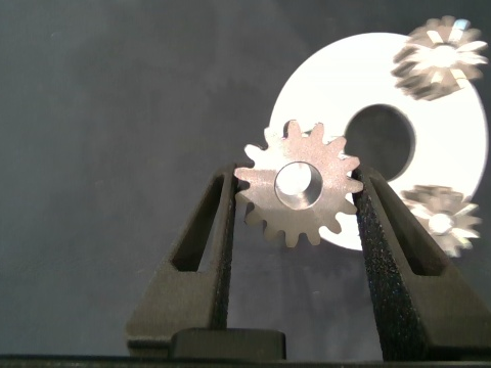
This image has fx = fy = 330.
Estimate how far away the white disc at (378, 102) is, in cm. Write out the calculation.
True span: about 13.3 cm
Edges: (303, 63), (485, 158)
Span in the image = sqrt((485 - 303)^2 + (158 - 63)^2) = 205 px
Depth = focal length * true span / span in the image = 330 * 13.3 / 205 = 21.4 cm
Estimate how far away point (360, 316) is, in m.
0.23
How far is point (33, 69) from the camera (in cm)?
20.8
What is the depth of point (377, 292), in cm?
9.4
